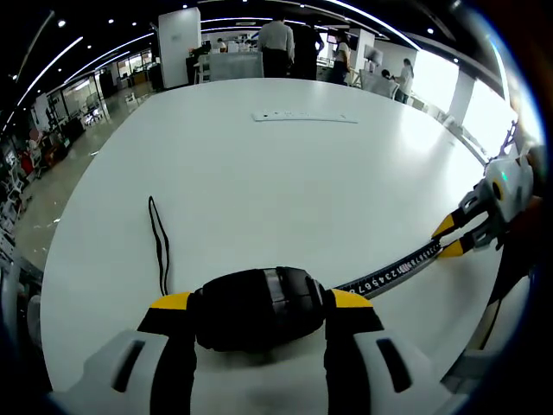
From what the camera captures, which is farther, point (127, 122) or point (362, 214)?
point (127, 122)

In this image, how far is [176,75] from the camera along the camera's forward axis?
3380mm

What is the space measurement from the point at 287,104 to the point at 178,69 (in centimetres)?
504.4

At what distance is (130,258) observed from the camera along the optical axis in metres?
0.165

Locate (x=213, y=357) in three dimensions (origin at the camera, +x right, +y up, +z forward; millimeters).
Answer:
(-50, -132, 114)

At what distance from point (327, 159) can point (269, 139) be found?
0.117m

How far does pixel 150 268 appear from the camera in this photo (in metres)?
0.162

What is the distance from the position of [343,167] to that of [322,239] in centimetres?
15.5

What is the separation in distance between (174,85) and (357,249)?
216.56 inches

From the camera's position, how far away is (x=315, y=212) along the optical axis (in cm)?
22.3

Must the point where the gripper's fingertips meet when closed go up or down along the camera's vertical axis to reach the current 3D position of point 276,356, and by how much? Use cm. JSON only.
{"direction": "down", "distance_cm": 7.1}

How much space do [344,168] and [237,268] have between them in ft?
0.775

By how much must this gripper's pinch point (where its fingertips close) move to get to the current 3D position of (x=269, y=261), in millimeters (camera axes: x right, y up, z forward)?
(-5, 4, 64)

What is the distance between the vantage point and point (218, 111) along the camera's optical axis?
42.6cm

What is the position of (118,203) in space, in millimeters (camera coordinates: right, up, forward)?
(-242, 8, 214)

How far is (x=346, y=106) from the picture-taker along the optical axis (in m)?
0.541

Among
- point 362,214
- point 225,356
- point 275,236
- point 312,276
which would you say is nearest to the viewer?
point 225,356

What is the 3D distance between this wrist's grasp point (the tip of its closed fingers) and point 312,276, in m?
0.068

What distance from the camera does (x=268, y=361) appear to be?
115 millimetres

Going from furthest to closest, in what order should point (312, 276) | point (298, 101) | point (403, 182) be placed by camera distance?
point (298, 101), point (403, 182), point (312, 276)

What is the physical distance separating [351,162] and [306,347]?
11.66 inches

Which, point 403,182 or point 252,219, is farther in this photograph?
point 403,182

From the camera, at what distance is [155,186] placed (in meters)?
0.240

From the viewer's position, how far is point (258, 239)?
0.639ft

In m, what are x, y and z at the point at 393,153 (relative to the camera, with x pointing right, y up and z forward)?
(0.301, 0.135, 0.351)

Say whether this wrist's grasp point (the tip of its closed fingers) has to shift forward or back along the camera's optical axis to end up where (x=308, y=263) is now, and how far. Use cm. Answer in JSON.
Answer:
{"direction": "forward", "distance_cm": 6.4}

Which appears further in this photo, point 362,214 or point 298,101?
point 298,101
